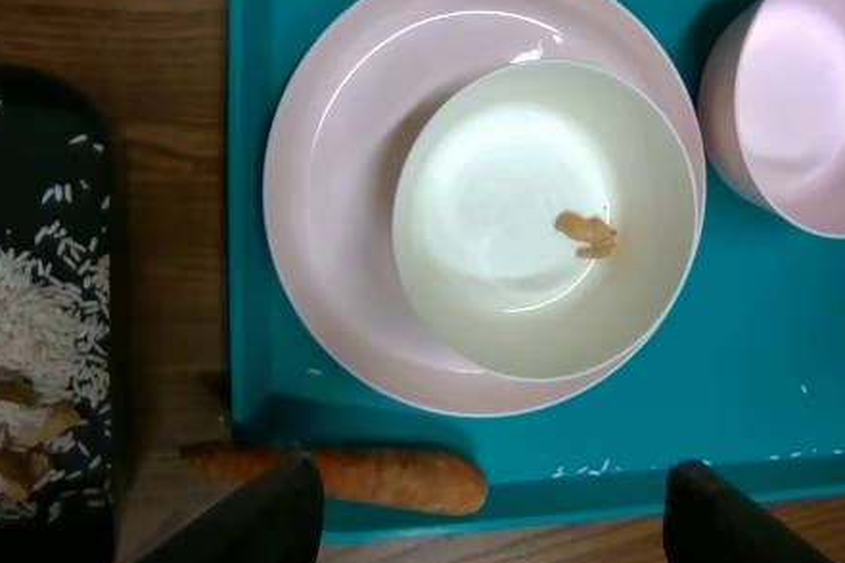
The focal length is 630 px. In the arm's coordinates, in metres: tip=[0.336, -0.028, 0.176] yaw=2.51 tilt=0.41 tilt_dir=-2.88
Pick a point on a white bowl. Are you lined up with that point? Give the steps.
White bowl: pixel (547, 144)
Going straight down, the gripper lands at: (386, 287)
Offset right in the image ≈ 0.069 m
Offset up in the image ≈ 0.060 m
Image right, in the arm's axes = (cos(yaw), sin(yaw)) = (cos(2.51), sin(2.51)) = (-0.807, 0.590)
Image up, in the arm's axes = (-sin(yaw), cos(yaw)) = (-0.590, -0.807)
Move = offset right · image right + offset up · image up = 0.069 · (-0.807, 0.590) + 0.060 · (-0.590, -0.807) = (-0.091, -0.008) m
Target = tip + move = (0.336, -0.028) + (-0.091, -0.008) = (0.245, -0.036) m
Distance to move = √((-0.091)² + (-0.008)²) = 0.091 m
Lined up (within 0.02 m)? 0.091 ≥ 0.02, so no
